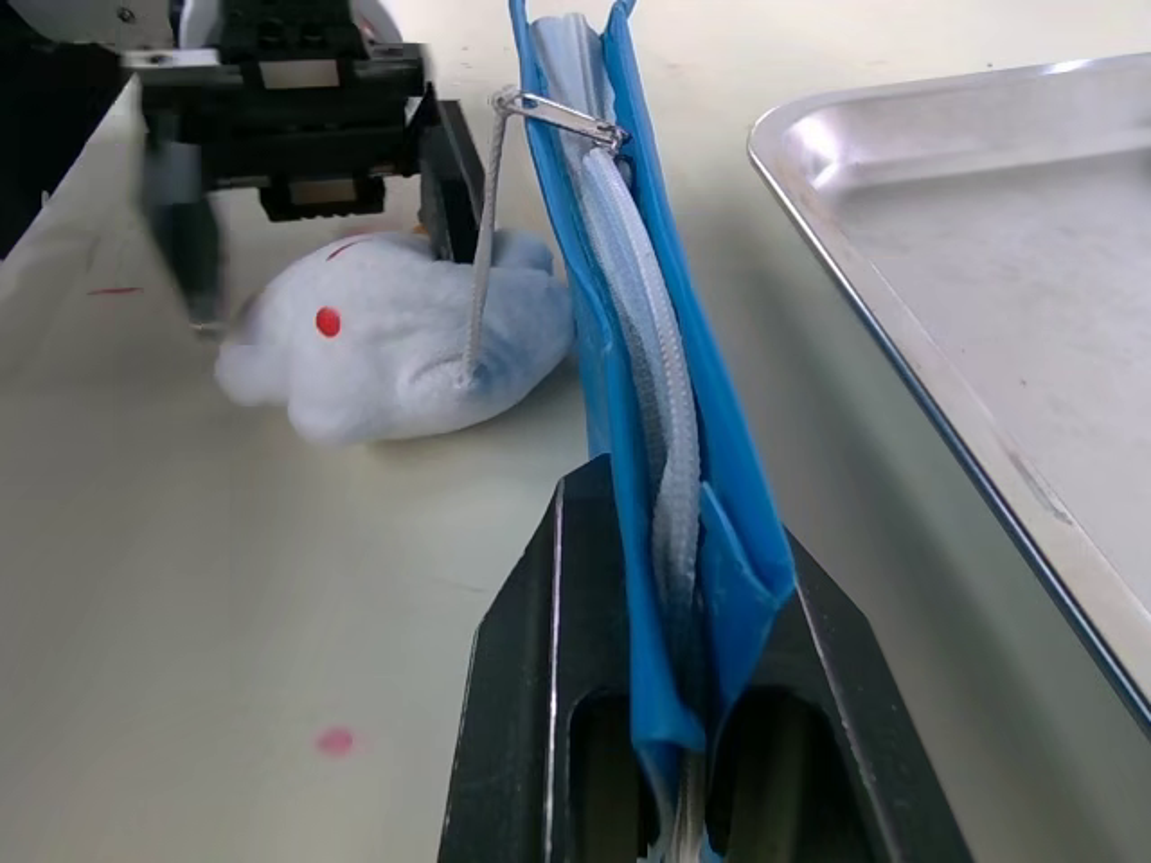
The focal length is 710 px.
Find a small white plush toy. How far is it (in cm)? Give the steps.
Position in the image: (353, 337)
Opposite edges: (384, 235), (403, 437)
Span in the image = sqrt((403 - 384)^2 + (437 - 235)^2) = 203 px
Real span ≈ 4.9 cm
Depth = focal length * real span / span in the image = 710 * 4.9 / 203 = 17.1 cm
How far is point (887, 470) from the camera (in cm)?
16.3
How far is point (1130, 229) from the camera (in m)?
0.227
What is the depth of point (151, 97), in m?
0.177
